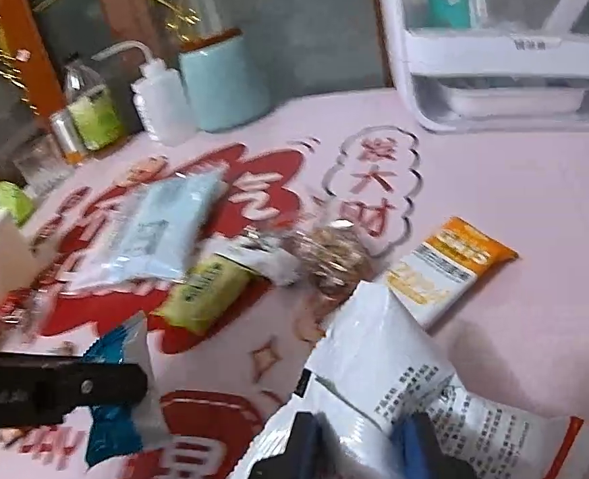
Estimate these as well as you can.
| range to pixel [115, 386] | 15.9 centimetres. |
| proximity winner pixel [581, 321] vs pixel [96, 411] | Pixel [96, 411]. |
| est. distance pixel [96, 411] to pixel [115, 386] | 2.1 centimetres. |
